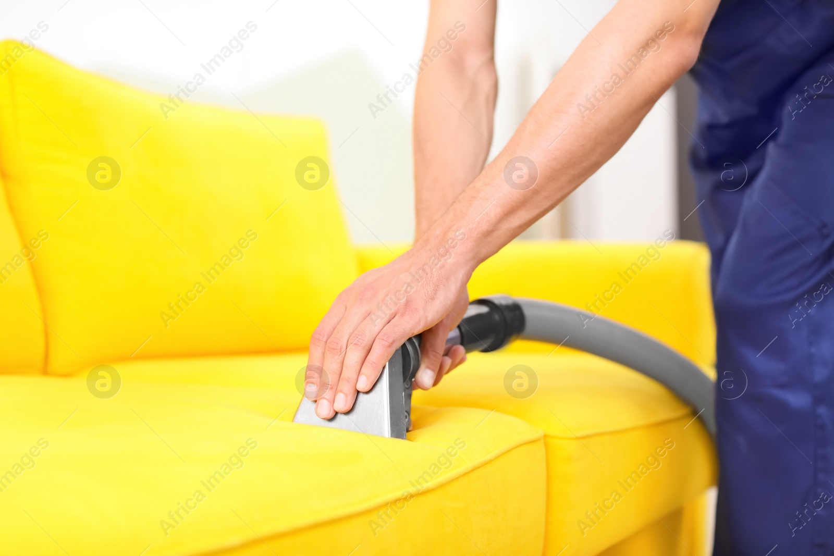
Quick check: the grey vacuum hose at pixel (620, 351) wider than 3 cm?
yes

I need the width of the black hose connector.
5.5 cm

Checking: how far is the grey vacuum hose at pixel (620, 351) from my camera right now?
112.0 cm

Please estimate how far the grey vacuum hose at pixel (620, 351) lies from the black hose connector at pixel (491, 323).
17.7 cm

